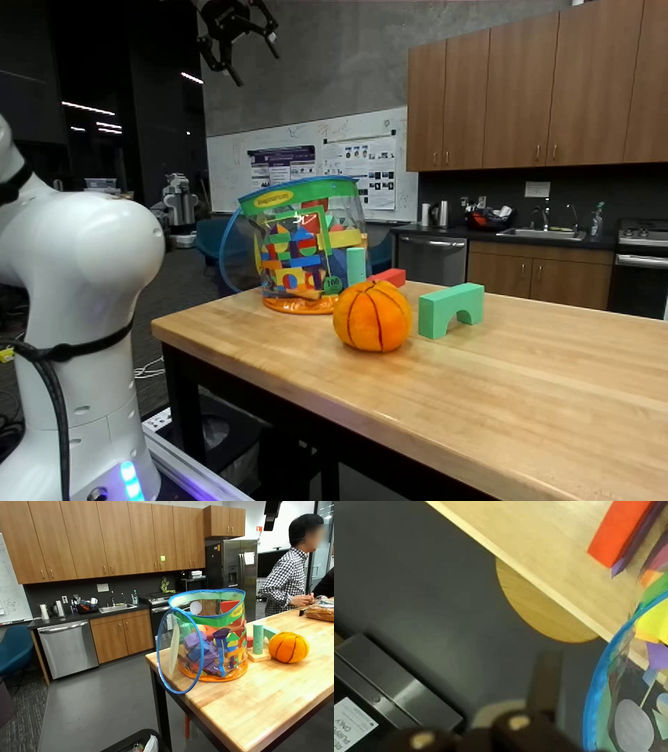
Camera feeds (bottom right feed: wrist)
**Question:** What's the depth of the red block @ (633, 515) in this frame?
**Answer:** 59 centimeters.

**Question:** For this image, determine the depth of the spot at pixel (565, 559).
**Answer:** 78 centimeters.

**Question:** Would you say the spot at pixel (561, 552) is behind the spot at pixel (425, 698), depth-wise, from the camera's view?
**Answer:** Nope.

